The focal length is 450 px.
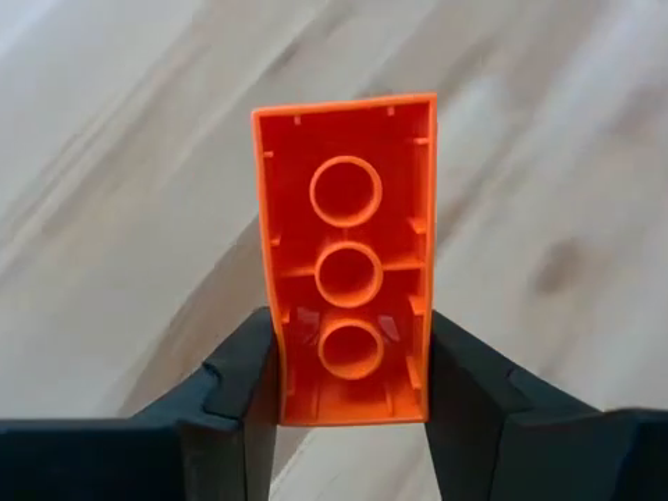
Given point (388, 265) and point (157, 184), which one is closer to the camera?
point (388, 265)

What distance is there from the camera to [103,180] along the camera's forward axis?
0.656ft

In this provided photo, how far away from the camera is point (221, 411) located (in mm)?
59

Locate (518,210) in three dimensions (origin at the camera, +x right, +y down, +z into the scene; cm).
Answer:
(10.3, -2.2, 25.8)

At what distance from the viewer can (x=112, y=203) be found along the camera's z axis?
0.200 meters

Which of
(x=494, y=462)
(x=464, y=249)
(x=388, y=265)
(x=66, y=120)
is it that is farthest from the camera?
(x=464, y=249)

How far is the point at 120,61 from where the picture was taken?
205 millimetres

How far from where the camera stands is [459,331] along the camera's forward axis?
92 mm

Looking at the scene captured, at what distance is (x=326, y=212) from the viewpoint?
87mm

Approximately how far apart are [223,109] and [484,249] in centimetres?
15.6

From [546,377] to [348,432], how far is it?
117 millimetres

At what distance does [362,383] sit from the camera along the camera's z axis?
9.7 cm

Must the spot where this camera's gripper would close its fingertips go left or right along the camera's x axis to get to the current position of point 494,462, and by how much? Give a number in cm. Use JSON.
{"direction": "right", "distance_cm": 2.0}

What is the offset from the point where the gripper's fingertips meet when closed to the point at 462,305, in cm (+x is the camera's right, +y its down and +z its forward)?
(6.5, 0.9, 13.5)

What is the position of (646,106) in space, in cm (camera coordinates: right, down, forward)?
(19.2, -8.9, 28.7)

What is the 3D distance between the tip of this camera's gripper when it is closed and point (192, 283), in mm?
120

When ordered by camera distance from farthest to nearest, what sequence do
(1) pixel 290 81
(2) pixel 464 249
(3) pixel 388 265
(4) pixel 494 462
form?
(2) pixel 464 249
(1) pixel 290 81
(3) pixel 388 265
(4) pixel 494 462

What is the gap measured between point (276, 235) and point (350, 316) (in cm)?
2.3

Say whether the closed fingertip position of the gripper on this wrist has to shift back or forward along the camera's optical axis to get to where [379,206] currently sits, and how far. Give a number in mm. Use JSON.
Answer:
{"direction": "back", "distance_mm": 19}

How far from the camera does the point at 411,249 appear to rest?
9.3cm

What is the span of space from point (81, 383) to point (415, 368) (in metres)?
0.166

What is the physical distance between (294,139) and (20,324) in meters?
0.172

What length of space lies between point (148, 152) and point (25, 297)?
84 millimetres

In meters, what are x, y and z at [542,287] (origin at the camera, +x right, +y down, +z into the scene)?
(0.116, 0.021, 0.259)

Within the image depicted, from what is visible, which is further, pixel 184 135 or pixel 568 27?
pixel 568 27

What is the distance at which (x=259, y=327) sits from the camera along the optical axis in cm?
9.1
